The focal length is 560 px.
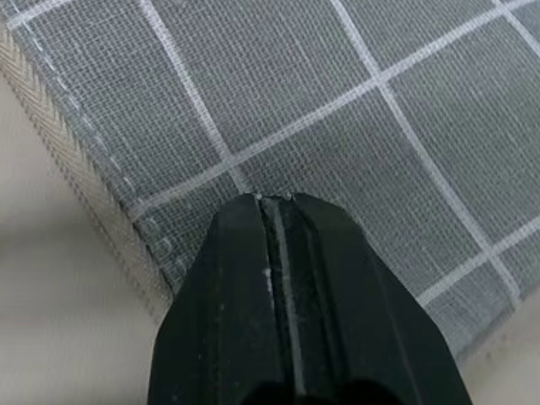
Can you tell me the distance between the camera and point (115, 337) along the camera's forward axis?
9.4cm

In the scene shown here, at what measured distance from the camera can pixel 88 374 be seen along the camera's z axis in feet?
0.300

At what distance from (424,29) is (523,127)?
0.092ft

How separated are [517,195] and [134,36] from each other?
0.259 ft

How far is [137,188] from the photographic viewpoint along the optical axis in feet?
0.299

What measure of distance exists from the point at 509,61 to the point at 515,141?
0.058 feet

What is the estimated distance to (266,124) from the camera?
3.98 inches

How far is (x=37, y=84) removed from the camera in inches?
3.59

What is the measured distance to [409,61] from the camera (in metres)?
0.112

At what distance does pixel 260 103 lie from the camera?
0.332ft

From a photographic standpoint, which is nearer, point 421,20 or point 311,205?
point 311,205

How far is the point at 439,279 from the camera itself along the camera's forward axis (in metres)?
0.106

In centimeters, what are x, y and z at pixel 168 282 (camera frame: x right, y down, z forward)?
(-1.6, 1.3, 9.1)

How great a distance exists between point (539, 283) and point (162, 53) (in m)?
0.083

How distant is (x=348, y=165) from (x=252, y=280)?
0.043 meters

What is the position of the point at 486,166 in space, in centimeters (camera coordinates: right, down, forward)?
(4.2, -0.7, 11.3)

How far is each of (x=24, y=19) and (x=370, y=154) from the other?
0.067m

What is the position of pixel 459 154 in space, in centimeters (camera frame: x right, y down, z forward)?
(3.7, -1.0, 11.2)

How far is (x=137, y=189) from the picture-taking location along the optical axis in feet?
0.299
